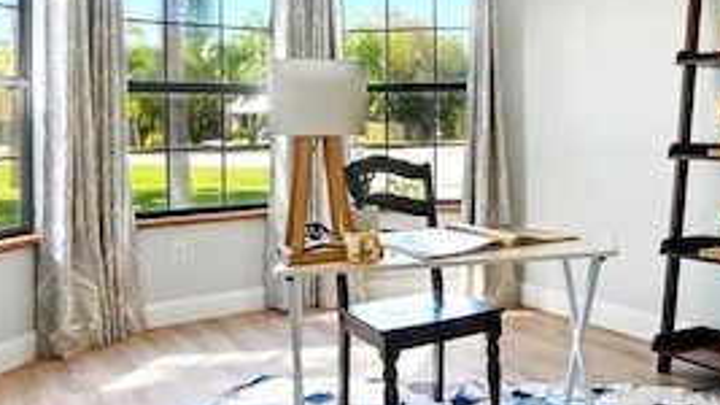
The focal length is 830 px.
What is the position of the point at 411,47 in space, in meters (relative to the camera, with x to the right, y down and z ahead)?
(0.34, -0.99, 5.29)

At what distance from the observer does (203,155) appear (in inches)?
209

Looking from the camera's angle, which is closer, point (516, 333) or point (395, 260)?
point (395, 260)

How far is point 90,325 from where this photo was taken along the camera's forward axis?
4.70m

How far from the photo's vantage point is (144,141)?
16.9 ft

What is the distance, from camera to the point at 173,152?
523cm

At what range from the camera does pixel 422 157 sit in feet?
17.5

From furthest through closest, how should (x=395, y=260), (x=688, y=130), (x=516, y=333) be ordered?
(x=516, y=333)
(x=688, y=130)
(x=395, y=260)

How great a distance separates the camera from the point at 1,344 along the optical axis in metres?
4.45

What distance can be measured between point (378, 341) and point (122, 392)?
1657 millimetres

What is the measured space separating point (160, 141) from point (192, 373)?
5.24 ft

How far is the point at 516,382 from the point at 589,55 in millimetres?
1872

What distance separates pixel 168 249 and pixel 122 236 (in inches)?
15.1

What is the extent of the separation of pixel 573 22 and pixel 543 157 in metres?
0.83

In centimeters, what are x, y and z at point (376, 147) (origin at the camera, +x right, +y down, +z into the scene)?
(12, -35, 536)

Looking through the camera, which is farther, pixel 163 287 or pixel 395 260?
pixel 163 287

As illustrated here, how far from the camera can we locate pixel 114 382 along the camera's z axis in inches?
162

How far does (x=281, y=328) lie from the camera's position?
192 inches

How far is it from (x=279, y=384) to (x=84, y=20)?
215 cm

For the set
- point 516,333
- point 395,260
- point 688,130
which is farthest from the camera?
point 516,333

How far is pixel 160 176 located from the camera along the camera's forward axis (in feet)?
17.1

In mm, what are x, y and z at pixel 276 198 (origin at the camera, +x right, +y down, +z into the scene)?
(-463, -36, 5226)
